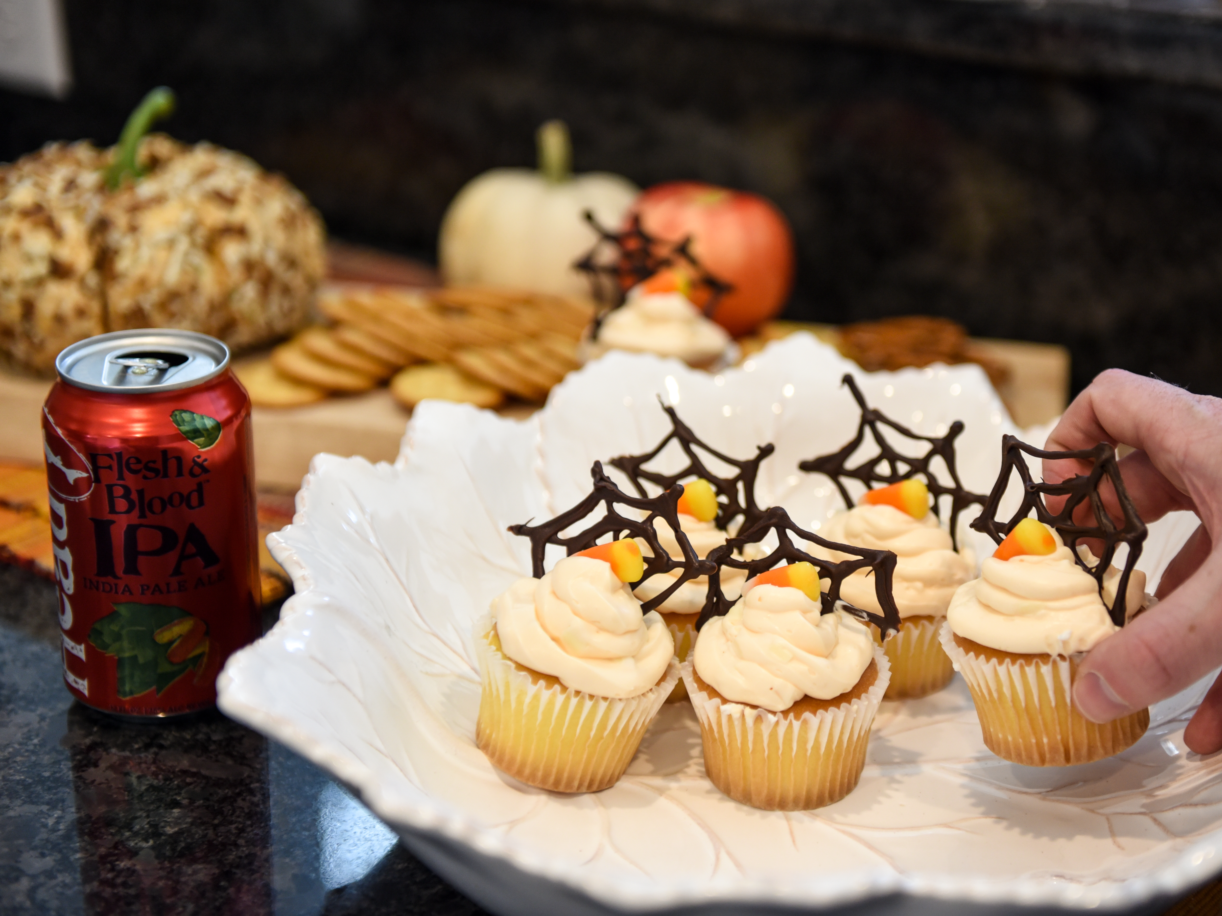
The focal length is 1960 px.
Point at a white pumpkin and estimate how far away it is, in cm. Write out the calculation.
Location: (531, 222)
Opposite edges: (442, 269), (622, 177)
Size in pixels = √((622 - 442)² + (269 - 177)²) = 202 px
True size ≈ 11.3 cm
Depth = focal length · true size / size in pixels = 1960 · 11.3 / 202 = 109.6 cm
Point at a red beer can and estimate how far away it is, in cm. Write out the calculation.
Location: (150, 520)
Opposite edges: (147, 330), (156, 716)
Size in pixels = √((156 - 147)² + (716 - 330)²) = 386 px
True size ≈ 12.5 cm
Depth = focal length · true size / size in pixels = 1960 · 12.5 / 386 = 63.5 cm
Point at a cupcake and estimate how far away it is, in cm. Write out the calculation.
Location: (697, 523)
Opposite edges: (683, 699), (700, 439)
Size in pixels = √((700 - 683)² + (699 - 439)²) = 261 px
True size ≈ 9.1 cm
Depth = focal length · true size / size in pixels = 1960 · 9.1 / 261 = 68.3 cm
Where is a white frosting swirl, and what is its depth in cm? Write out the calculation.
Location: (1041, 603)
Opposite edges: (947, 612), (1144, 595)
Size in pixels = √((1144 - 947)² + (612 - 595)²) = 198 px
True size ≈ 6.2 cm
Depth = focal length · true size / size in pixels = 1960 · 6.2 / 198 = 61.4 cm
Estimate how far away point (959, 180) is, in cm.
105.6
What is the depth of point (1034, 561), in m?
0.62
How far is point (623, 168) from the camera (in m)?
1.15
